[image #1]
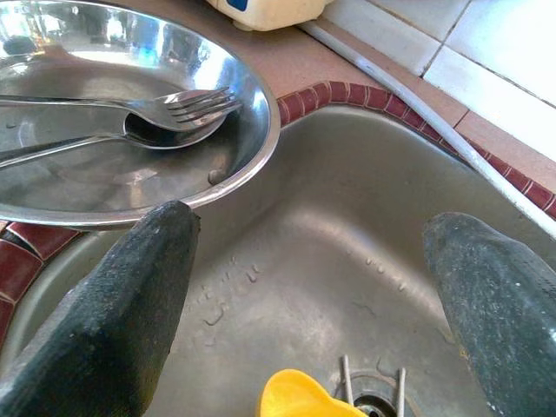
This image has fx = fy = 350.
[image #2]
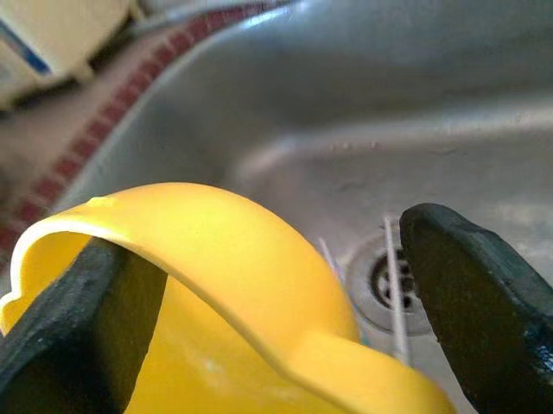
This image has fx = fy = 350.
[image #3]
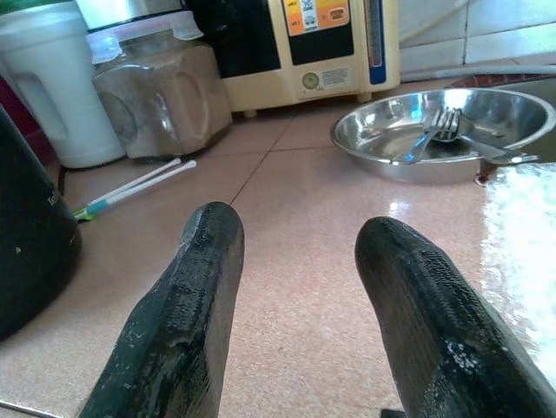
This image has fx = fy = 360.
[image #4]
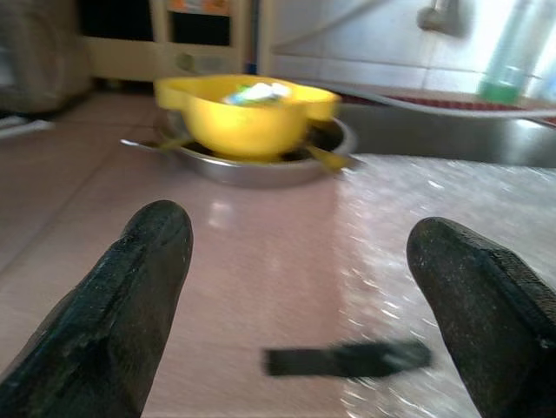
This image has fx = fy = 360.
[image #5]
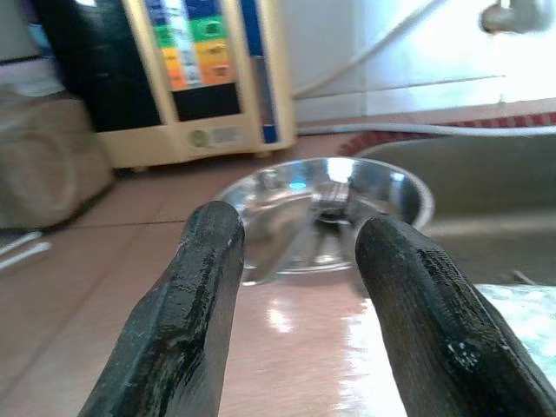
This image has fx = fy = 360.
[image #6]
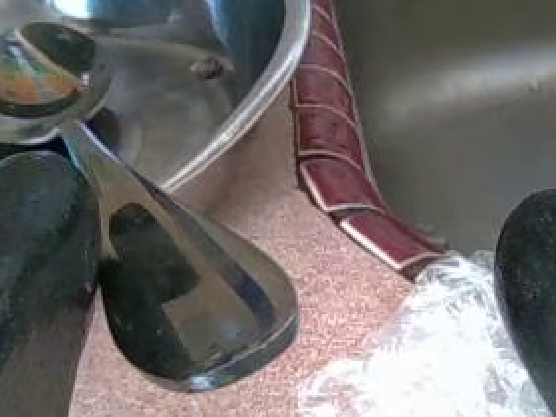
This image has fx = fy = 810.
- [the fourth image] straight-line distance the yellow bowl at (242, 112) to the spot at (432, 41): 489 millimeters
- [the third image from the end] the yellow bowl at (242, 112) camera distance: 251 millimeters
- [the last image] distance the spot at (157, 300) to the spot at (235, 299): 10 millimeters
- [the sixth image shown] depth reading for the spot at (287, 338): 86 millimeters
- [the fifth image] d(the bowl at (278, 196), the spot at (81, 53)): 247 millimeters
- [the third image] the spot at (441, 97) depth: 336 millimeters
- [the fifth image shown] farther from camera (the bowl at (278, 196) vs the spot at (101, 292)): the bowl at (278, 196)
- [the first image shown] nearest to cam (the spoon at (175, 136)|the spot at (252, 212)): the spoon at (175, 136)
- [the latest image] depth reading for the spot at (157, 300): 89 millimeters
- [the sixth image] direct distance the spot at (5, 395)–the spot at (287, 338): 31 millimeters
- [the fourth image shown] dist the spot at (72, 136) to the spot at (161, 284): 307 millimeters
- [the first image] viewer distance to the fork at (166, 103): 187 millimeters
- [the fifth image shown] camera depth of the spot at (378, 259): 89 millimeters
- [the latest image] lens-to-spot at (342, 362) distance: 137 millimeters
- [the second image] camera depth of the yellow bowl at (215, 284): 67 millimeters
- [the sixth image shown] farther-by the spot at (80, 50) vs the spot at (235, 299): 123 millimeters
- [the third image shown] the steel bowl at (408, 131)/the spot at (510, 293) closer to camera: the spot at (510, 293)
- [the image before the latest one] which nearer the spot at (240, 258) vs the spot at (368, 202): the spot at (240, 258)
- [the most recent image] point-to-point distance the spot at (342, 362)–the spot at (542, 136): 317 millimeters
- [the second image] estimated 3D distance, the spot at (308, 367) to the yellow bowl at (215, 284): 22 millimeters
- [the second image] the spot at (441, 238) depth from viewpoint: 78 millimeters
